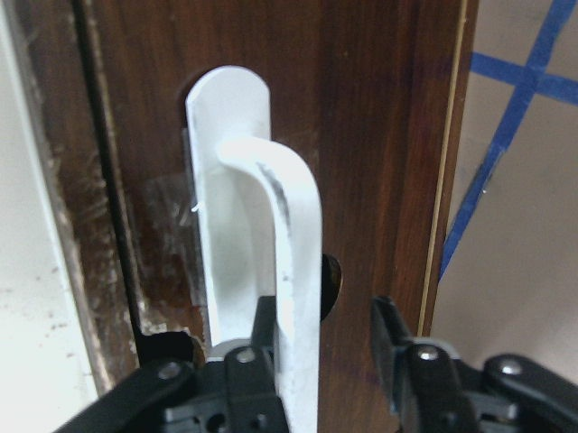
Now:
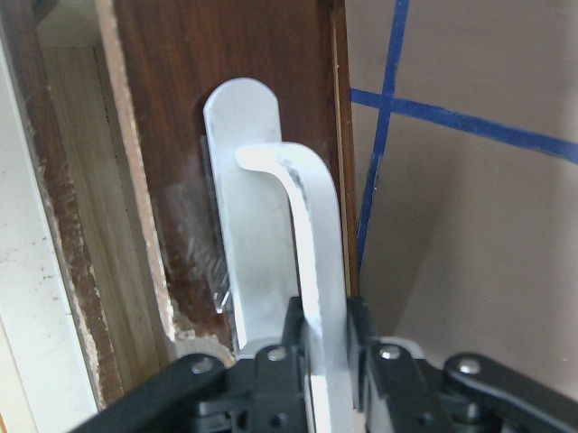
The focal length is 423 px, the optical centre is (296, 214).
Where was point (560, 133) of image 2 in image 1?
out of view
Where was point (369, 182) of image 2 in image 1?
[476, 181]
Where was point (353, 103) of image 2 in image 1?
[473, 73]
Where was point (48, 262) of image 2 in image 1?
[59, 304]
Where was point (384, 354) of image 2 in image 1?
on the gripper
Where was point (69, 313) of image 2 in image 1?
[88, 373]
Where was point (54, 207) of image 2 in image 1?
[74, 225]
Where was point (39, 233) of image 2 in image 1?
[47, 261]
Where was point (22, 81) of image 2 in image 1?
[22, 2]
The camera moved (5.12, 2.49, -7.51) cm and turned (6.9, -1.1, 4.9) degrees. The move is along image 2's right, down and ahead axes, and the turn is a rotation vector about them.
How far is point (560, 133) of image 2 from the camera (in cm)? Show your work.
Same point in image 1: out of view, so can't triangulate
Depth ~ 21.3 cm
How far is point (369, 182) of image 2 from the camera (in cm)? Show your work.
Same point in image 1: (476, 181)
Lens distortion: small
Without the rotation = (476, 181) rotated by (-6.9, 1.1, -4.9) degrees = (484, 216)
Parallax in x = 484 - 369 = 115 px
Pixels from centre = 484 - 296 = 188 px
Depth = (focal length * move right - pixels from centre * move ahead) / parallax = (423 * 5.12 - 188 * (-7.51)) / 115 = (2165.76 - (-1411.88)) / 115 = 3577.64 / 115 = 31.1 cm
